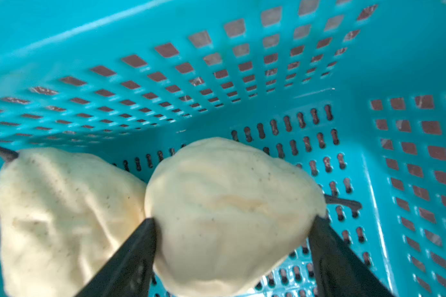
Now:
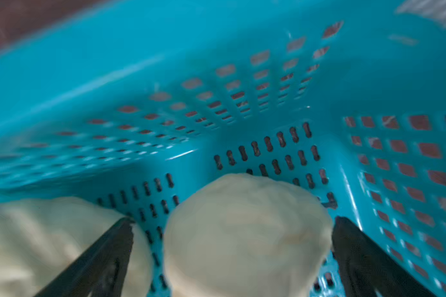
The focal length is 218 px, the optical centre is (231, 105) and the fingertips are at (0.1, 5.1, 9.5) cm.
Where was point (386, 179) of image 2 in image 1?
[410, 164]
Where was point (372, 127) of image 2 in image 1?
[402, 109]
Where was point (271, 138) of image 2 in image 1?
[291, 117]
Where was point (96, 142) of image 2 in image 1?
[126, 92]
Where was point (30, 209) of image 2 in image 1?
[53, 157]
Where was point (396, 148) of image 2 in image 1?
[427, 129]
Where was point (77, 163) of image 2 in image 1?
[102, 117]
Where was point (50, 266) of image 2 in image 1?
[71, 212]
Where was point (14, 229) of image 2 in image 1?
[38, 174]
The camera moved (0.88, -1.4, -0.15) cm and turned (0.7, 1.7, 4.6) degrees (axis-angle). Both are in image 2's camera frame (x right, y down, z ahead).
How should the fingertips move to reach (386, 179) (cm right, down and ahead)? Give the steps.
Match in image 1: (410, 164)
Lens distortion: small
Without the rotation = (410, 164) rotated by (-0.7, -1.7, -4.6) degrees = (404, 151)
Disparity in y = 151 - 179 = -28 px
Pixels from centre = 151 - 105 = 46 px
Depth = (focal length * move down - pixels from centre * move ahead) / disparity = (218 * (-1.4) - 46 * (-0.15)) / (-28) = (-305.2 - (-6.9)) / (-28) = -298.3 / (-28) = 10.7 cm
Right of the camera: about 7.6 cm
Down from the camera: about 3.4 cm
From the fingertips = (right, down, depth) - fingertips = (7.6, 3.4, 10.7) - (0.1, 5.1, 9.5) = (7.5, -1.7, 1.2) cm
Would closing now pinch that exact spot? no
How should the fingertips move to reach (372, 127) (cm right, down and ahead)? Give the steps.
Match in image 1: (402, 109)
Lens distortion: small
Without the rotation = (402, 109) rotated by (-0.7, -1.7, -4.6) degrees = (392, 98)
Disparity in y = 98 - 127 = -29 px
Pixels from centre = 98 - 105 = -7 px
Depth = (focal length * move down - pixels from centre * move ahead) / disparity = (218 * (-1.4) - (-7) * (-0.15)) / (-29) = (-305.2 - 1.05) / (-29) = -306.25 / (-29) = 10.6 cm
Right of the camera = (x - centre x) * depth / focal length = (372 - 231) * 10.6 / 218 = 6.9 cm
Down from the camera = (y - centre y) * depth / focal length = (127 - 105) * 10.6 / 218 = 1.1 cm
From the fingertips = (right, down, depth) - fingertips = (6.9, 1.1, 10.6) - (0.1, 5.1, 9.5) = (6.8, -4.0, 1.1) cm
Would closing now pinch that exact spot? no
